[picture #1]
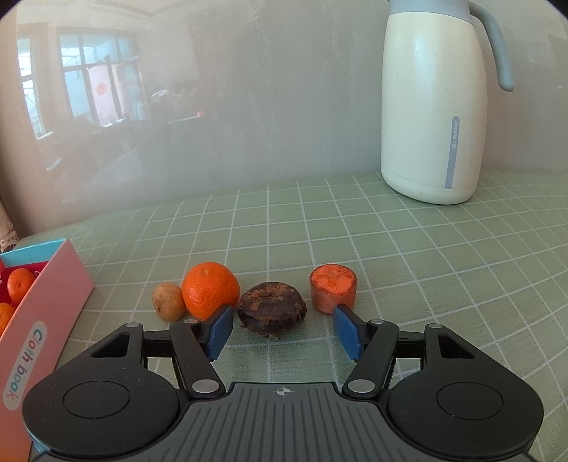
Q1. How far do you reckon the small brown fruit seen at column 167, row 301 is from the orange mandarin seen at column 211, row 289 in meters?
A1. About 0.034 m apart.

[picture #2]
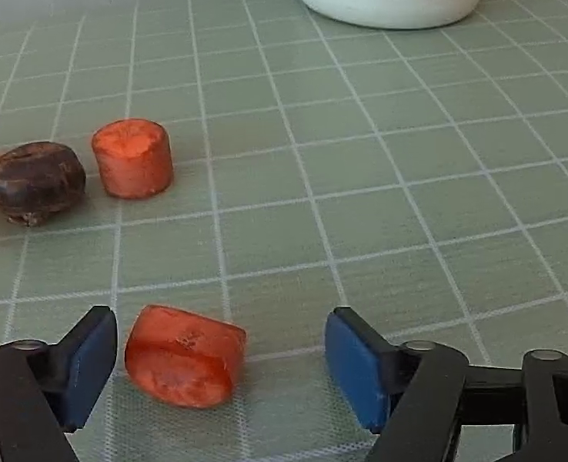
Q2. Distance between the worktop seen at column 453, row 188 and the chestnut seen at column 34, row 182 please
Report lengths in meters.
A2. About 0.157 m apart.

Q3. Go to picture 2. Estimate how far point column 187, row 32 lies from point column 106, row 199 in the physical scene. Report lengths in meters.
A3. roughly 0.155 m

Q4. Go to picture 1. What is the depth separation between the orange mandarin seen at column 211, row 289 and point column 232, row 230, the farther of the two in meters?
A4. That's about 0.102 m.

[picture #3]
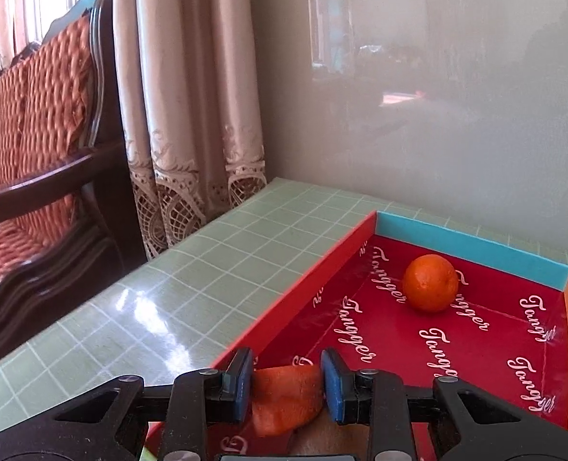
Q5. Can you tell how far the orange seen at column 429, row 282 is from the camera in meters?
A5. I'd say 0.230 m.

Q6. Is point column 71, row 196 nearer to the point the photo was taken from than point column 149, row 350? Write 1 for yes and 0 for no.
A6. 0

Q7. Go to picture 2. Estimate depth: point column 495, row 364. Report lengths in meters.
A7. About 0.158 m.

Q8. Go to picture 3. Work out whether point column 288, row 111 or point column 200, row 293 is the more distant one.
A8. Point column 288, row 111 sits farther back.

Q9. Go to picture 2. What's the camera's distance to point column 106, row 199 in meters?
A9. About 0.218 m from the camera.

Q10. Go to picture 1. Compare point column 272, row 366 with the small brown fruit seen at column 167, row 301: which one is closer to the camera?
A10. Point column 272, row 366 is closer to the camera.

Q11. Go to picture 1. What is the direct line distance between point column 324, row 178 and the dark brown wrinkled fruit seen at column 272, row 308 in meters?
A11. About 0.232 m, straight-line.

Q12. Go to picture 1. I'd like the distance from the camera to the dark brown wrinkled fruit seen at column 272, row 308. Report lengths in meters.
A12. Roughly 0.143 m.

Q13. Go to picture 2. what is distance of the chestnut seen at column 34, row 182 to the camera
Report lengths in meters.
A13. The depth is 0.191 m.

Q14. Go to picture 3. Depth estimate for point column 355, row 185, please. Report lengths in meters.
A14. About 0.508 m.

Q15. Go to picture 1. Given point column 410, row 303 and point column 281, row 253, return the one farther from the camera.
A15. Looks like point column 281, row 253.

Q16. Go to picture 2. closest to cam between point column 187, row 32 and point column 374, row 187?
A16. point column 374, row 187

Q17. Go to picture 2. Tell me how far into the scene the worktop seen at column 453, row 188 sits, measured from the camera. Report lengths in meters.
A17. 0.217 m from the camera.

